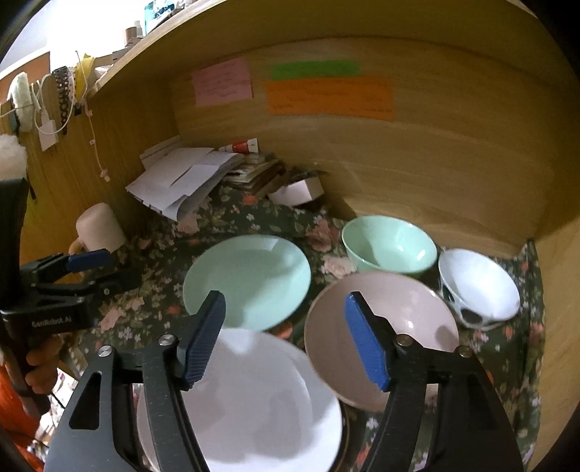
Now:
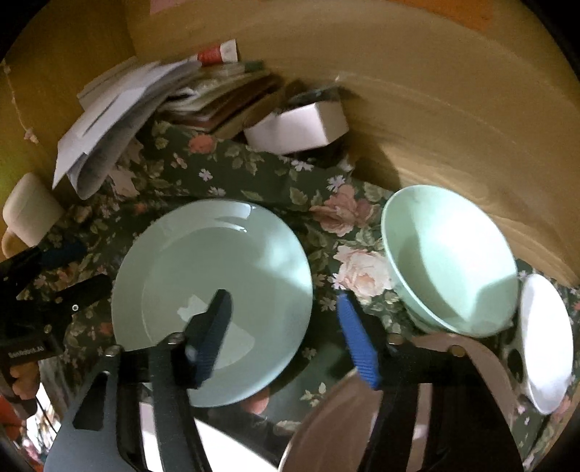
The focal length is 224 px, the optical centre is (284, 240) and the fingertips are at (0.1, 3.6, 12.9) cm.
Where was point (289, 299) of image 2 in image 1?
[298, 280]
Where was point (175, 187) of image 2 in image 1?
[229, 225]
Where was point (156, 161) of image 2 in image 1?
[220, 208]
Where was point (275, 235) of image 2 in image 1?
[288, 249]
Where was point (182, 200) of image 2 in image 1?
[227, 236]
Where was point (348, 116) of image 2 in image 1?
[322, 184]
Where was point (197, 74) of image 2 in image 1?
[241, 161]
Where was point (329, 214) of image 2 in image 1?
[316, 237]
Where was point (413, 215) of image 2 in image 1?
[363, 233]
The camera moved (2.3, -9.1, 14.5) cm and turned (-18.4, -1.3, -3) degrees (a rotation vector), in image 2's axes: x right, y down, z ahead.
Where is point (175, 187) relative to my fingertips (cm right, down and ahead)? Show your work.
Same point in image 1: (229, 225)
Lens distortion: too large to triangulate
Depth by eye ≈ 18.3 cm
Right of the camera ≈ -9.9 cm
Down from the camera ≈ -4.8 cm
From the fingertips = (right, down, depth) − fingertips = (-9.9, -4.8, 18.3) − (0.1, 3.6, 12.9) = (-10.0, -8.4, 5.4) cm
Is that point where the fingertips would close? no
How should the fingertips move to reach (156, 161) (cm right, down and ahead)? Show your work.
Same point in image 1: (220, 208)
Lens distortion: too large to triangulate
Depth by eye ≈ 16.2 cm
Right of the camera ≈ -11.1 cm
Down from the camera ≈ -6.9 cm
From the fingertips = (right, down, depth) − fingertips = (-11.1, -6.9, 16.2) − (0.1, 3.6, 12.9) = (-11.2, -10.5, 3.3) cm
Is that point where the fingertips would close? no
